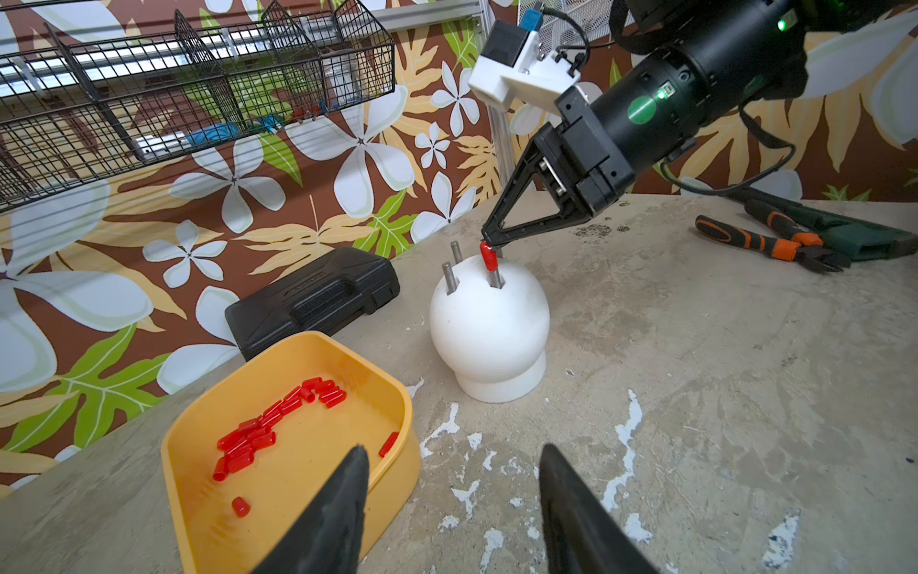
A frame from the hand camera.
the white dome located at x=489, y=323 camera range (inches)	10.6
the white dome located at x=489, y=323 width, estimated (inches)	4.3
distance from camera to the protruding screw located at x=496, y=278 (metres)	0.275
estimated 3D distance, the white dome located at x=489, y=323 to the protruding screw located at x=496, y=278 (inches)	1.4
